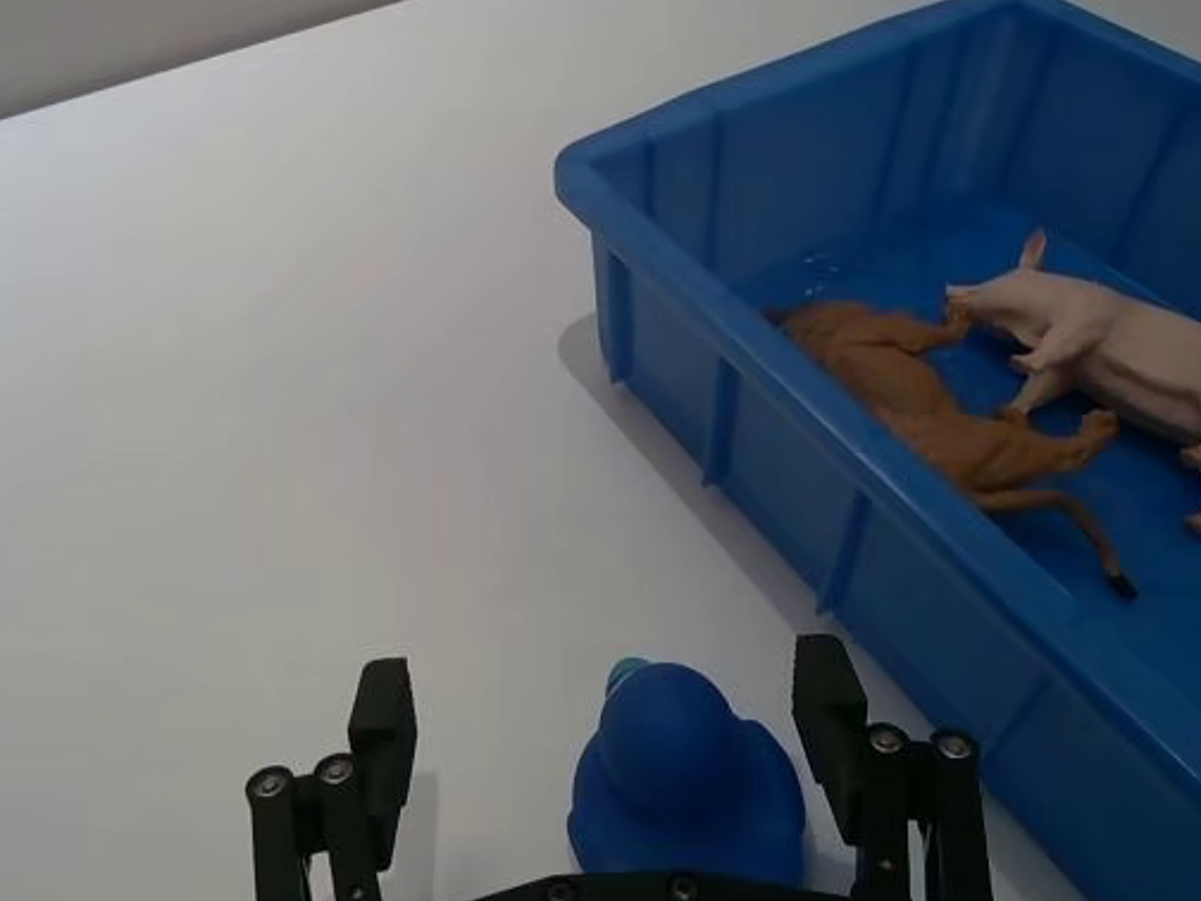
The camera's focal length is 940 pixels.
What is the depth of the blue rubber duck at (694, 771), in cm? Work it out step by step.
Real size ≈ 4.0 cm
Endpoints: (577, 762), (798, 780)
Size in the image = √((798 - 577)² + (780 - 762)²) = 222 px
Depth = focal length · real size / size in the image = 940 · 4.0 / 222 = 16.9 cm
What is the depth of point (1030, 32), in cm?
29.1
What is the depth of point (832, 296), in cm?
29.6
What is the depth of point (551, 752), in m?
0.21
